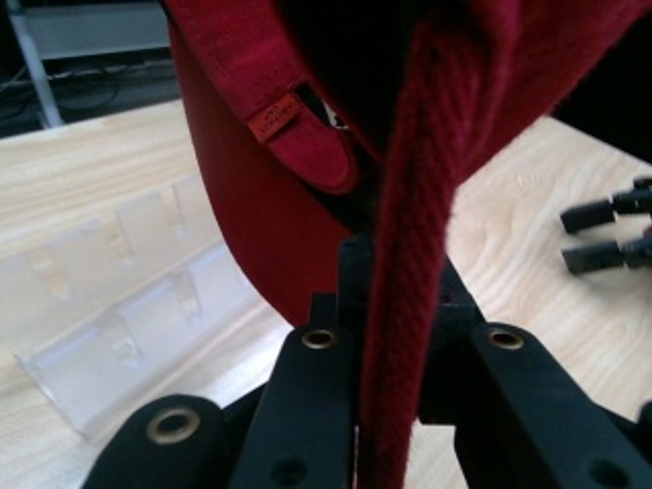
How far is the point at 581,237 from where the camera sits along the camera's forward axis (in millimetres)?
537

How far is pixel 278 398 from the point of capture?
6.3 cm

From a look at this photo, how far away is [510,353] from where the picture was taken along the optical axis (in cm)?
7.1

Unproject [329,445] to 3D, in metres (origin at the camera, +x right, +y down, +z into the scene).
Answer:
(0.000, 0.025, 0.054)

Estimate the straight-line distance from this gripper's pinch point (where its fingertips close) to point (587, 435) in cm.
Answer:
6.4

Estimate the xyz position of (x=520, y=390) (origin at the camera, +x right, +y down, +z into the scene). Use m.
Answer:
(0.028, 0.021, 0.062)

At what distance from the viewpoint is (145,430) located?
2.32 inches

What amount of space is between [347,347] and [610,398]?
0.393m

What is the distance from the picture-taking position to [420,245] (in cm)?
5.7

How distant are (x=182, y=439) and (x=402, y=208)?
4.1 cm

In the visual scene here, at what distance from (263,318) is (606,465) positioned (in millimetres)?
387

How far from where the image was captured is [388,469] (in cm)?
7.0

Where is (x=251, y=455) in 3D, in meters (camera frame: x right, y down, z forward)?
(-0.009, 0.025, 0.053)

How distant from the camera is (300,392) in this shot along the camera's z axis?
64 mm

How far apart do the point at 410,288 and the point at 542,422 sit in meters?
0.024

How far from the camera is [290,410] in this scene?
0.197 ft

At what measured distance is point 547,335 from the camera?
1.366 ft

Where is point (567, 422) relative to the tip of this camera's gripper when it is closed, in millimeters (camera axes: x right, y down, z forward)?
(17, 16, -57)
